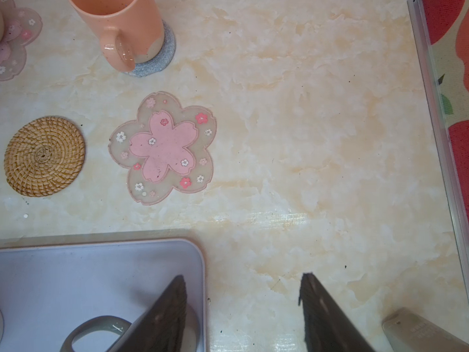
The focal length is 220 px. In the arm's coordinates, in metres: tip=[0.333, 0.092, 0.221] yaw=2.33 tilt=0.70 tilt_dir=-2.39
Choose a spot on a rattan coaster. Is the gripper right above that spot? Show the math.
Rattan coaster: pixel (44, 158)
Going straight down, the gripper lands at: (240, 240)
Gap right in the image ≈ -0.275 m
Gap up in the image ≈ 0.104 m
Image right, in the arm's axes = (cos(yaw), sin(yaw)) = (cos(2.33), sin(2.33)) = (-0.688, 0.725)
Image up, in the arm's axes = (-sin(yaw), cos(yaw)) = (-0.725, -0.688)
Move = gap right * image right + gap up * image up = -0.275 * (-0.688, 0.725) + 0.104 * (-0.725, -0.688) = (0.114, -0.271) m
Goal = tip + move = (0.333, 0.092) + (0.114, -0.271) = (0.447, -0.179) m
Length of the move = sqrt(0.114^2 + (-0.271)^2) = 0.294 m
Lined up (within 0.02 m)? 0.294 >= 0.02, so no
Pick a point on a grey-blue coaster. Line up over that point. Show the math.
Grey-blue coaster: pixel (158, 63)
Going straight down, the gripper lands at: (240, 240)
Gap right in the image ≈ -0.127 m
Gap up in the image ≈ 0.244 m
Image right, in the arm's axes = (cos(yaw), sin(yaw)) = (cos(2.33), sin(2.33)) = (-0.688, 0.725)
Image up, in the arm's axes = (-sin(yaw), cos(yaw)) = (-0.725, -0.688)
Move = gap right * image right + gap up * image up = -0.127 * (-0.688, 0.725) + 0.244 * (-0.725, -0.688) = (-0.090, -0.260) m
Goal = tip + move = (0.333, 0.092) + (-0.090, -0.260) = (0.243, -0.168) m
Length of the move = sqrt((-0.090)^2 + (-0.260)^2) = 0.275 m
Lined up before moving (within 0.02 m)? 0.275 >= 0.02, so no
